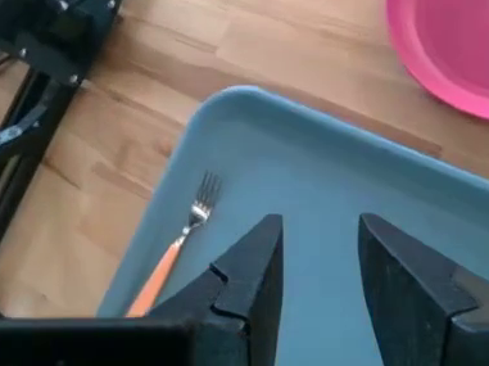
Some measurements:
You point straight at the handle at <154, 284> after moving 0.16 meters to the left and 0.23 meters down.
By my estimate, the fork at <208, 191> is 0.46 meters from the camera.
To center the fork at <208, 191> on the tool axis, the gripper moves 0.10 meters to the left and 0.14 meters down.
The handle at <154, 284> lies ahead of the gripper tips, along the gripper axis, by 0.28 meters.
